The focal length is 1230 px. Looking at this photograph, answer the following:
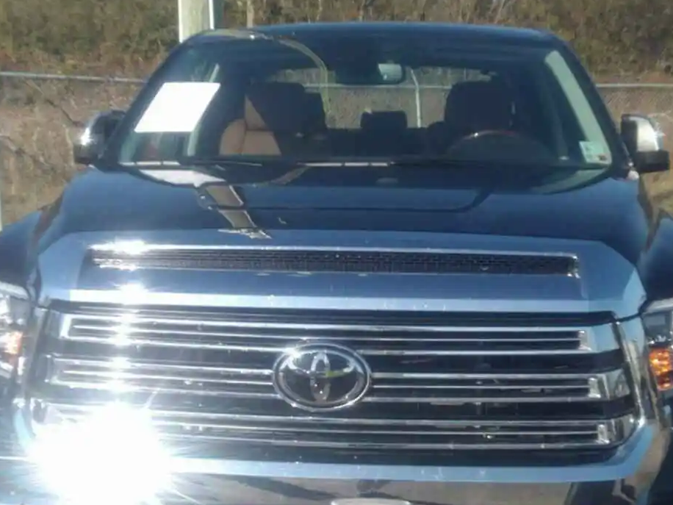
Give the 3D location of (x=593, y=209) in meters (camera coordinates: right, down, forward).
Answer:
(0.72, -0.12, 3.46)

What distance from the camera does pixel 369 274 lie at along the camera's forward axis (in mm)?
2915

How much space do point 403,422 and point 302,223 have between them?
0.59 meters

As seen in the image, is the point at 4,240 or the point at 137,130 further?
the point at 137,130

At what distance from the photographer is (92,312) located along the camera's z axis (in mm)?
2977

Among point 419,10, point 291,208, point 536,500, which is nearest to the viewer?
point 536,500

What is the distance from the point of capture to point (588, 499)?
282 centimetres

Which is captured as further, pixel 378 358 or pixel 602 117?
pixel 602 117

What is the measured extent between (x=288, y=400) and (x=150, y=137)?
1871mm

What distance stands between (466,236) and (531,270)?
0.63ft

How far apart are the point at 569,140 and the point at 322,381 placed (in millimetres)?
2029

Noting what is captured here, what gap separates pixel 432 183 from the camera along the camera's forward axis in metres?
3.74

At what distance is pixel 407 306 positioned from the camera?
9.41 ft

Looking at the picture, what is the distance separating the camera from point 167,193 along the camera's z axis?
11.6 feet

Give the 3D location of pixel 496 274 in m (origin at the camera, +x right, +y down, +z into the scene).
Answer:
(0.38, 0.05, 2.93)

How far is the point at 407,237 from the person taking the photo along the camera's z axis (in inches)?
119

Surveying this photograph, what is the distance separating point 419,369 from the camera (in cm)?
289

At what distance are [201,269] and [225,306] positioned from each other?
0.39ft

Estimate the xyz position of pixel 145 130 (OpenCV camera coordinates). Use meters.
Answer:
(-0.70, -0.44, 4.54)

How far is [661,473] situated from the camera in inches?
114

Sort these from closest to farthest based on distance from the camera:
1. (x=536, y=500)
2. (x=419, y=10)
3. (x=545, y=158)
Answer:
1. (x=536, y=500)
2. (x=545, y=158)
3. (x=419, y=10)

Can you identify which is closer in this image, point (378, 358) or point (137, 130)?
point (378, 358)

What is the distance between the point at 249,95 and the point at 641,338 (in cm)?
221
